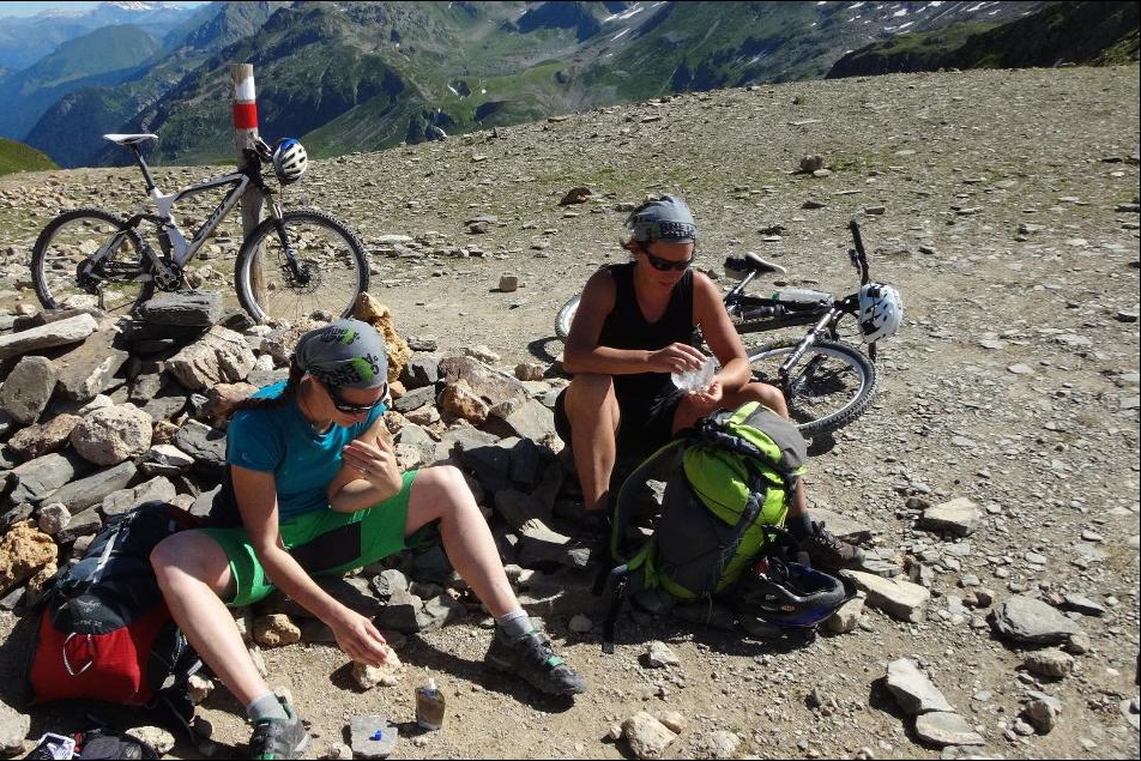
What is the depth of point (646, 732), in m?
3.67
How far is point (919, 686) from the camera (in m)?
3.83
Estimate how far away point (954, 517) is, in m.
5.07
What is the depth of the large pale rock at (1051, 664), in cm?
393.6
